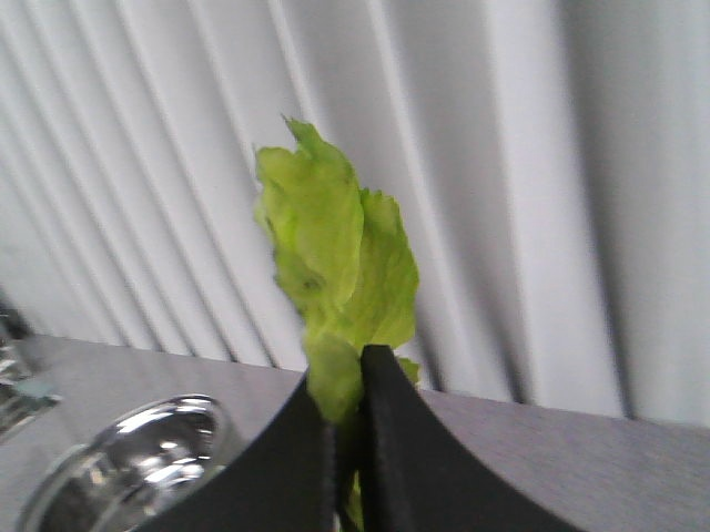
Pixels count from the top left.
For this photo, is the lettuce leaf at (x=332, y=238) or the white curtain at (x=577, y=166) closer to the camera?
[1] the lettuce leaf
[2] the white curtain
1
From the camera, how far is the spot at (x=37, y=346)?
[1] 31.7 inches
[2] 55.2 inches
2
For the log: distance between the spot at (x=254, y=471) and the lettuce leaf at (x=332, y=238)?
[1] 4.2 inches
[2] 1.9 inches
2
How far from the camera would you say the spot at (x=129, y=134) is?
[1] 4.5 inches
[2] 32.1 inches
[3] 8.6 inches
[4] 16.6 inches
2
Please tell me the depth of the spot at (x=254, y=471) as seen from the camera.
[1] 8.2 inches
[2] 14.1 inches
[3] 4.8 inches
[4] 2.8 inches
4
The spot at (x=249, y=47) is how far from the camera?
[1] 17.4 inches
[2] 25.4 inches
2
